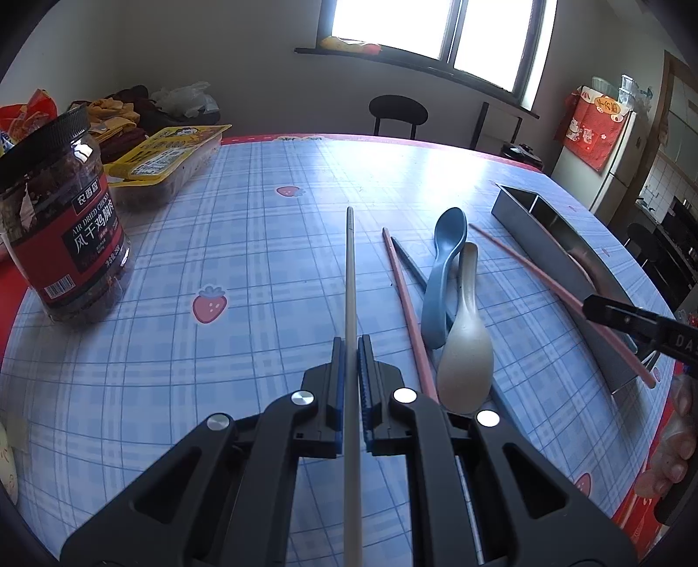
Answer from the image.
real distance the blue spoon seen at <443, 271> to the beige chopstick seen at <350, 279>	2.9 inches
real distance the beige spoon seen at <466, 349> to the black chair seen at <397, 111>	42.0 inches
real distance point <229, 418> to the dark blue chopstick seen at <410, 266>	6.9 inches
